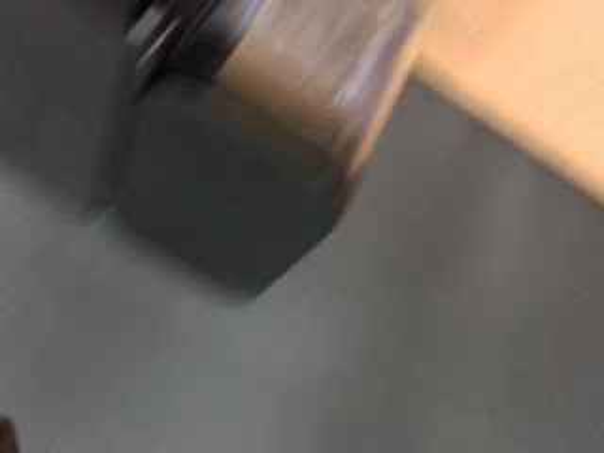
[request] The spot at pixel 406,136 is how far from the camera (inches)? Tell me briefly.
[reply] It's 19.5 inches away.
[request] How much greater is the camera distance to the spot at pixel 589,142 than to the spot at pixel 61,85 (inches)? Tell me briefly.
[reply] Depth difference is 13.0 inches.
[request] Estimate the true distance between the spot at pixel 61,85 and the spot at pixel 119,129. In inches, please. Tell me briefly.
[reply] They're about 0.9 inches apart.
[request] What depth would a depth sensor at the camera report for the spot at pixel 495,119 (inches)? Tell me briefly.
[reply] The spot at pixel 495,119 sits about 21.1 inches away.
